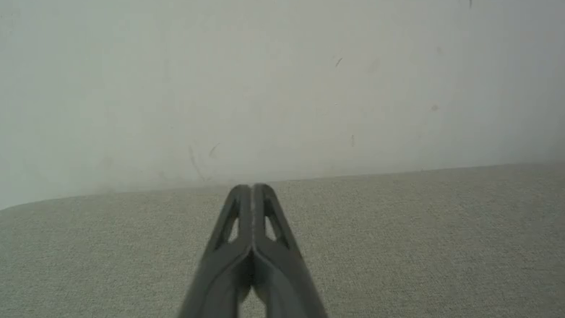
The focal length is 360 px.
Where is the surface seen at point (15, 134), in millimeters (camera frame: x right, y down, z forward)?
(-422, -38, 528)

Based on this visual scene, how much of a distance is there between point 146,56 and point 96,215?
0.227 metres

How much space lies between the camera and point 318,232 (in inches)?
14.26

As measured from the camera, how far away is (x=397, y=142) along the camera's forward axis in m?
0.610

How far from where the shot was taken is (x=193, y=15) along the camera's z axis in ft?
1.515

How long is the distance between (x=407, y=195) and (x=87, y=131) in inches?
18.78

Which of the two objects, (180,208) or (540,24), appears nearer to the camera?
(180,208)

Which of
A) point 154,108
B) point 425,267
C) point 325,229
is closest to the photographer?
point 425,267

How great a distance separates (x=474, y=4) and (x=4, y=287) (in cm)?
65.6

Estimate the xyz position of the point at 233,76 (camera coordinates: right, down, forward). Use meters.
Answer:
(-0.072, -0.123, 0.516)

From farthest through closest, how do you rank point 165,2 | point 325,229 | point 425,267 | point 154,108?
point 154,108, point 165,2, point 325,229, point 425,267

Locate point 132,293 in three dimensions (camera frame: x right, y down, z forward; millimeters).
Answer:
(-130, 117, 305)

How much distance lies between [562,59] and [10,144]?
2.907 ft

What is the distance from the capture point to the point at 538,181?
398mm

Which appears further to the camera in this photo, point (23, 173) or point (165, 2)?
point (23, 173)

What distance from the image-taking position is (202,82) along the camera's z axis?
1.699ft

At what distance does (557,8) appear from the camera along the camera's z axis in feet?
1.638

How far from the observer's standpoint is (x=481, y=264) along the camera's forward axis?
302 mm

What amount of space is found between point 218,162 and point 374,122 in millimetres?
267

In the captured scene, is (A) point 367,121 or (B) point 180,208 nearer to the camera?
(B) point 180,208

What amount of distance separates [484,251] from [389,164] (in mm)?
324

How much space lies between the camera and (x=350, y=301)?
28.4cm

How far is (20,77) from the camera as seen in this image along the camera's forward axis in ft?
1.565
